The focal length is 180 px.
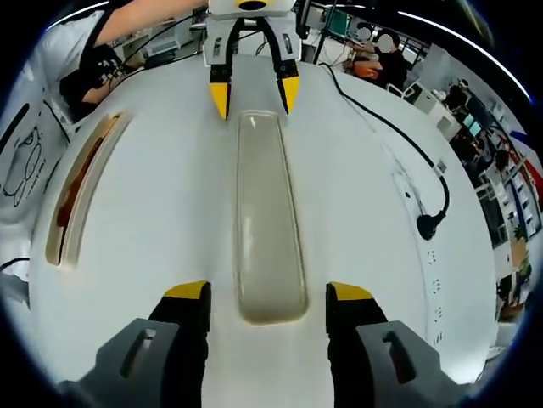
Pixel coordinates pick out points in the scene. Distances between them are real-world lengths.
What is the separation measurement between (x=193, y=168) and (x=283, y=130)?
4.84 inches

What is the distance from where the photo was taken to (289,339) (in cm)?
10.8

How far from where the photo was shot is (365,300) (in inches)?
2.98

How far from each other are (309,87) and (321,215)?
296mm

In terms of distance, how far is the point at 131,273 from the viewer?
0.110m

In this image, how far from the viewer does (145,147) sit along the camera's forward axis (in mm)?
175

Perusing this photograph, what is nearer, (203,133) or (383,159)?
(203,133)

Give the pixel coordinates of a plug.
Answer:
(428, 225)

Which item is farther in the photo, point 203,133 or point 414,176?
point 414,176

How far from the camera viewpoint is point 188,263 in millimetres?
126

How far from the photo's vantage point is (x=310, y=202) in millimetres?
170

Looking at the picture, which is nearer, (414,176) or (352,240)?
(352,240)

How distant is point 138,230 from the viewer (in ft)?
0.424

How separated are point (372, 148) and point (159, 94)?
385 mm

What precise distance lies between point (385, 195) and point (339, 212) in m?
0.084

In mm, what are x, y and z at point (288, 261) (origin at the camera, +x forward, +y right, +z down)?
(139, 16, 47)

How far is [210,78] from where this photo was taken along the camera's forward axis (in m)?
0.154

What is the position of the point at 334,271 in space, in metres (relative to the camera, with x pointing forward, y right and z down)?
(0.140, 0.057, 0.060)
